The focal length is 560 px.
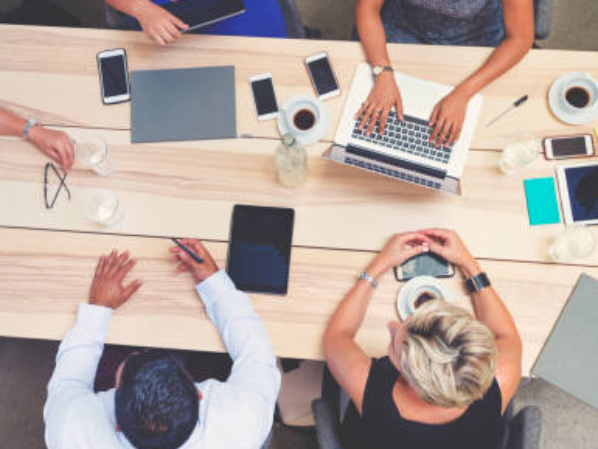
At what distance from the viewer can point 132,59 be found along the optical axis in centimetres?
174

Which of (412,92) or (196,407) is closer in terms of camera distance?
(196,407)

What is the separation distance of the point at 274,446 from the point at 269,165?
1290 millimetres

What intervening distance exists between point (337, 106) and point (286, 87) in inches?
6.5

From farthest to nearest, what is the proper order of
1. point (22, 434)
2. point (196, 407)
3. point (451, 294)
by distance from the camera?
point (22, 434) > point (451, 294) > point (196, 407)

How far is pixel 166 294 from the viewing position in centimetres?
157

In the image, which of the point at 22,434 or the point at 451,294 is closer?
the point at 451,294

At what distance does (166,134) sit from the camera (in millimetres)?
1675

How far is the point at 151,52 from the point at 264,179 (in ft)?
1.83

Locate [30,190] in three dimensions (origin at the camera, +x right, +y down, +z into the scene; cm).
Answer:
(-80, -10, 164)

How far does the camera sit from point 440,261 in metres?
1.59

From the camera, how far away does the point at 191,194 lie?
1.64 meters

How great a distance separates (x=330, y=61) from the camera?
1.73 meters

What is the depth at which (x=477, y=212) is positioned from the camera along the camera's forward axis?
1617mm

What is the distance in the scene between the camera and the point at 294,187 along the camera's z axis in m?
1.64

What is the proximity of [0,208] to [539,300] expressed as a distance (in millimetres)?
1561

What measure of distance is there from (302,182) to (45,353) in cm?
154

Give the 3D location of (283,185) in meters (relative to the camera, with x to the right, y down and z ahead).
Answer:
(-0.05, -0.11, 1.64)

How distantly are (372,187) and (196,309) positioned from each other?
615mm

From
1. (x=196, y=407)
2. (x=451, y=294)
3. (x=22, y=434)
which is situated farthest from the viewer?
(x=22, y=434)

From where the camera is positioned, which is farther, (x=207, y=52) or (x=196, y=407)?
(x=207, y=52)

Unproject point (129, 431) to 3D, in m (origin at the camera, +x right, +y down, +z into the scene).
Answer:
(-0.39, 0.47, 1.25)

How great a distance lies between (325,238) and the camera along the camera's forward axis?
5.27 feet
